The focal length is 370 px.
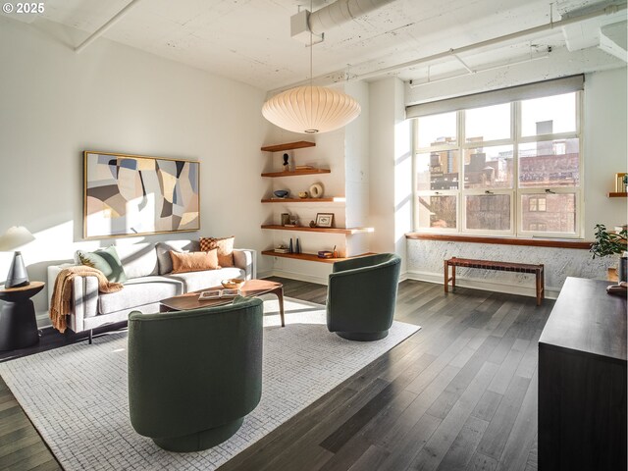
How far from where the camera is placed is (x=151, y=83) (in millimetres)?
4801

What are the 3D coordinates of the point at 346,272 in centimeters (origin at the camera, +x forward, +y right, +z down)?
(332, 29, 33)

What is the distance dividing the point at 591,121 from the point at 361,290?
3749 mm

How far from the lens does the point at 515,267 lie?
15.8ft

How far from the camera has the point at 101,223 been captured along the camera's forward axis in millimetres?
4367

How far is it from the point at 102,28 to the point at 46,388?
10.6ft

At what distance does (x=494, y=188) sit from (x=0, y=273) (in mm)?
6080

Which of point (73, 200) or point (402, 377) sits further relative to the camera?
point (73, 200)

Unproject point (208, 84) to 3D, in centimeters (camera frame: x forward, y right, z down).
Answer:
(546, -154, -221)

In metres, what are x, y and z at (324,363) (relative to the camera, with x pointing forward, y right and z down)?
(3.02, 0.08, 1.04)

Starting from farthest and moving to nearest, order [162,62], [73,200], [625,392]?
[162,62] > [73,200] > [625,392]

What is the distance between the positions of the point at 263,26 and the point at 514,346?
4114 millimetres

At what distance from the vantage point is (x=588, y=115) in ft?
15.1

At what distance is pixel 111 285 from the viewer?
3641 millimetres

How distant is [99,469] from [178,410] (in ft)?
1.53

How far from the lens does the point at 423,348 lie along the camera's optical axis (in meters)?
3.30

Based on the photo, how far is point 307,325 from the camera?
12.9 ft

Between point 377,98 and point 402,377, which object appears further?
point 377,98

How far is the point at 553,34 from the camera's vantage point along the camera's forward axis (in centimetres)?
437

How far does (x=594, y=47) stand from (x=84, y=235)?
634cm

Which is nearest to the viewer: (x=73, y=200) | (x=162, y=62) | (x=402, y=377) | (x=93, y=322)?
(x=402, y=377)

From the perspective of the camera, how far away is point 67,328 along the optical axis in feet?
11.8

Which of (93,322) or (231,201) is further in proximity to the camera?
(231,201)
